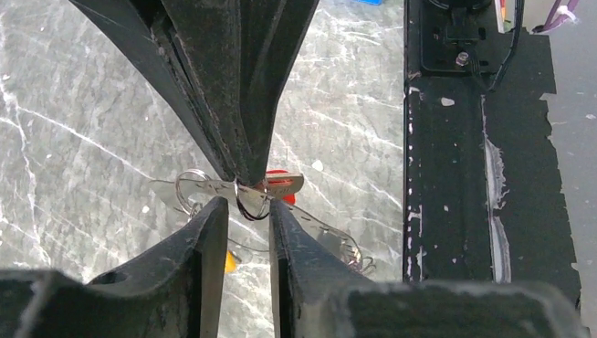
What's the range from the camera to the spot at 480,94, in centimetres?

around 36.4 centimetres

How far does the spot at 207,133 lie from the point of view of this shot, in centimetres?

around 11.3 centimetres

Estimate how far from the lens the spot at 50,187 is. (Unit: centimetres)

around 36.6 centimetres

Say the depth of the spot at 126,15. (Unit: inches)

around 3.1 inches

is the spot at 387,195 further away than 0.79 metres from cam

no

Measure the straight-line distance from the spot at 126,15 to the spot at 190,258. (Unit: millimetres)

around 55 millimetres

